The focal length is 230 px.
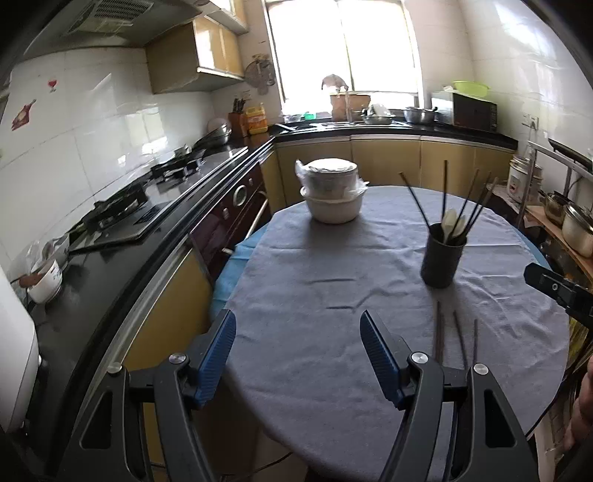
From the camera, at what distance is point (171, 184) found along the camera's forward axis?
0.613 metres

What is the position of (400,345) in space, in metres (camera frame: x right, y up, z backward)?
(0.043, -0.038, -0.082)

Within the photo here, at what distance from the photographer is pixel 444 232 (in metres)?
0.365

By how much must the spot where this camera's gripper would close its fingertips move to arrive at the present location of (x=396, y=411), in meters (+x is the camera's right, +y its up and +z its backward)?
(0.131, -0.172, -0.095)

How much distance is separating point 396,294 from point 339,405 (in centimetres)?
22.4

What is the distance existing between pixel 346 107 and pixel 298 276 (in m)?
1.470

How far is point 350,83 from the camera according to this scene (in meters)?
1.379

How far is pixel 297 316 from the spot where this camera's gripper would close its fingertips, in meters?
0.269

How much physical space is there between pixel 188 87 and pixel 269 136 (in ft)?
2.107

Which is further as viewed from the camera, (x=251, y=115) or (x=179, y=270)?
(x=251, y=115)

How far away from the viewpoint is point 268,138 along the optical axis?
1.146 m

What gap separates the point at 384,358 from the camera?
7.9cm

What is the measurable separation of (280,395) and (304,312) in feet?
0.512

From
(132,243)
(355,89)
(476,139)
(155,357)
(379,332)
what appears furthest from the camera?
(355,89)

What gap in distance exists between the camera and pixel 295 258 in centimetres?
51.8

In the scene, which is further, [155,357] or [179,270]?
[179,270]

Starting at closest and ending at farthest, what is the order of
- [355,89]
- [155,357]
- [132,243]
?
1. [155,357]
2. [132,243]
3. [355,89]

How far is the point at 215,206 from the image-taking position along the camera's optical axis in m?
0.536

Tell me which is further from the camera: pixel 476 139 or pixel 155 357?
pixel 476 139

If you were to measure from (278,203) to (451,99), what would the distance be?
1373mm

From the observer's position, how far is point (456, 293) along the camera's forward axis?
0.355m

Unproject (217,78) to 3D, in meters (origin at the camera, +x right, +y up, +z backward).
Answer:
(-0.486, 1.090, -1.031)

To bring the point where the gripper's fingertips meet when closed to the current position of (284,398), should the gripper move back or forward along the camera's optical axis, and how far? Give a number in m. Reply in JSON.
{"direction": "forward", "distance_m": 0.141}

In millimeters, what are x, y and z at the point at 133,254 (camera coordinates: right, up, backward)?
(-280, -1, -321)

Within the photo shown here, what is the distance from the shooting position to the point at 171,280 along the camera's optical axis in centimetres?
37.0

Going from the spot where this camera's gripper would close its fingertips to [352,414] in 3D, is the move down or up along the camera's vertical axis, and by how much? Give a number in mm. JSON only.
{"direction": "down", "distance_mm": 174}

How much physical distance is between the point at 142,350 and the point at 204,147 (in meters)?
1.360
